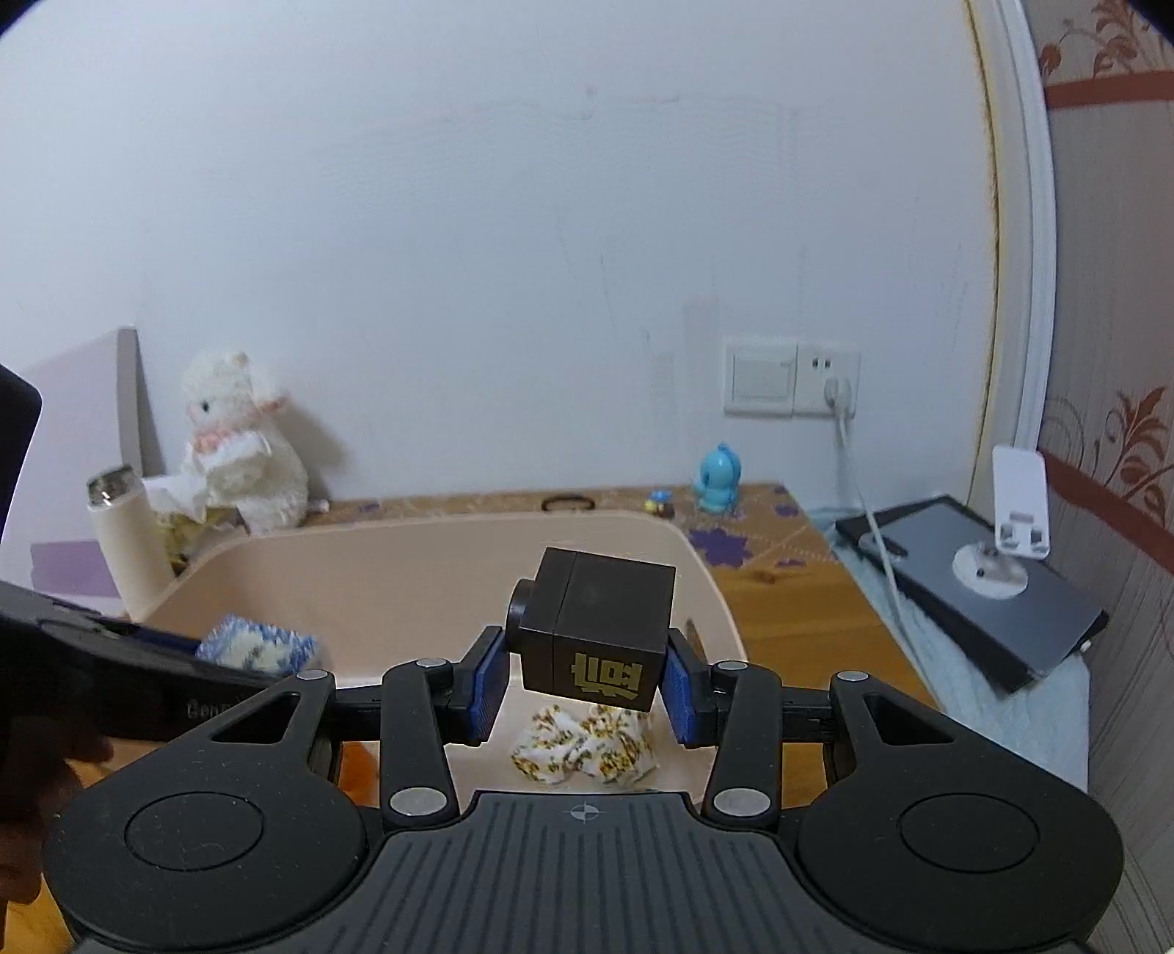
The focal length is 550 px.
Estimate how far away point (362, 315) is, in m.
0.573
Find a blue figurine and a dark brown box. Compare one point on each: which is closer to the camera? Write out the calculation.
Blue figurine: at (717, 478), depth ≈ 57.2 cm
Dark brown box: at (599, 632), depth ≈ 12.7 cm
Depths: 12.7 < 57.2
Closer to the camera: dark brown box
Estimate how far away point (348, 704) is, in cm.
8.7
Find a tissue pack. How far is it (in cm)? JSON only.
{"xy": [257, 646], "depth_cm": 20.3}
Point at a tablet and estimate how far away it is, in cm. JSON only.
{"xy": [979, 630], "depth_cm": 42.4}
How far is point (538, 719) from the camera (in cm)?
30.8
